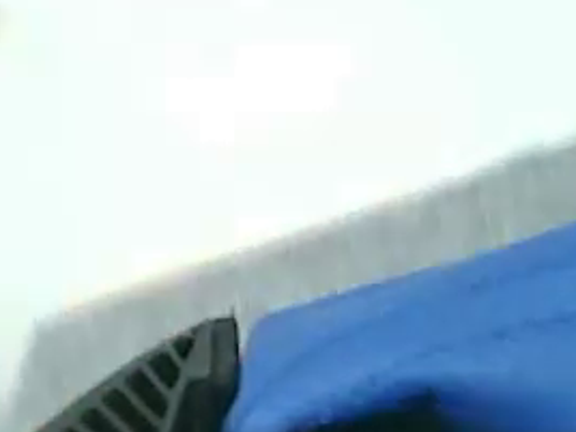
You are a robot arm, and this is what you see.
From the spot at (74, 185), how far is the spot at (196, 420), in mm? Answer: 569 mm
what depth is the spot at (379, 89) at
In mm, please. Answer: 568 mm
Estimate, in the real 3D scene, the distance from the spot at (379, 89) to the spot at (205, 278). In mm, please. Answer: 189 mm
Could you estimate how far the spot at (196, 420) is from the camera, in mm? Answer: 119 mm
